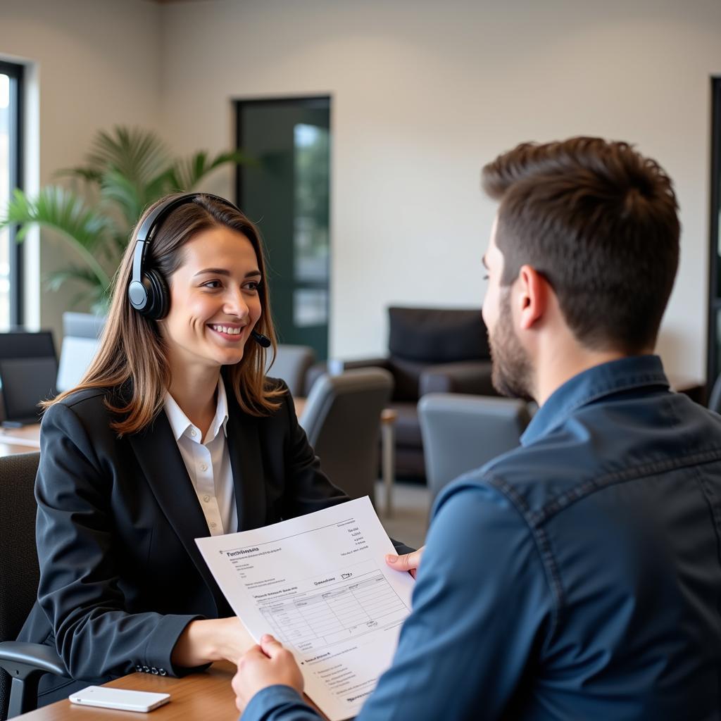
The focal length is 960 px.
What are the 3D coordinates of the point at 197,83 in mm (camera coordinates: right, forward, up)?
(-1340, 7867, 2278)

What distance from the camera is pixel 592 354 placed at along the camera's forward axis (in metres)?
0.98

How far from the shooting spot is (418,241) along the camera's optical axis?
23.3 feet

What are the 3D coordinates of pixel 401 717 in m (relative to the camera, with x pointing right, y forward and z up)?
(0.04, 0.87, -0.33)

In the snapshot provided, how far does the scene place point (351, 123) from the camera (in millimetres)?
7262

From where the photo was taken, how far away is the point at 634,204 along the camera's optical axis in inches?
37.1

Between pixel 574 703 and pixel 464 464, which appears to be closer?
pixel 574 703

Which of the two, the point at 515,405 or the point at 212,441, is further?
the point at 515,405

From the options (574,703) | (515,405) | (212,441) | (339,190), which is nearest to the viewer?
(574,703)

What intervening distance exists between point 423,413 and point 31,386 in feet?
5.34

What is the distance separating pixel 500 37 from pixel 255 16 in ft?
6.75

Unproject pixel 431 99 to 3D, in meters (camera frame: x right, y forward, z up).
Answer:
(0.52, 7.00, 1.91)

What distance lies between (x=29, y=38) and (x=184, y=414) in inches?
230

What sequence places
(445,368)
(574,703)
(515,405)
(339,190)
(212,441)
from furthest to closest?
(339,190), (445,368), (515,405), (212,441), (574,703)

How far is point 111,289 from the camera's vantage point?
1972mm

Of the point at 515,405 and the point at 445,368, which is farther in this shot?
the point at 445,368

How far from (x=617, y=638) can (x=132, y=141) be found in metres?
7.05

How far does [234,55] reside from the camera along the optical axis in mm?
7695

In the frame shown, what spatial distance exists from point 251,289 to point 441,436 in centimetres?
201

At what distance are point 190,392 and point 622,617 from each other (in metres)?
1.09

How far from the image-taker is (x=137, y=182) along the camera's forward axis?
726 cm

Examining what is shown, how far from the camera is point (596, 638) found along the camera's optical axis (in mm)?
866

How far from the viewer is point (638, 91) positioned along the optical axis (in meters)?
6.43
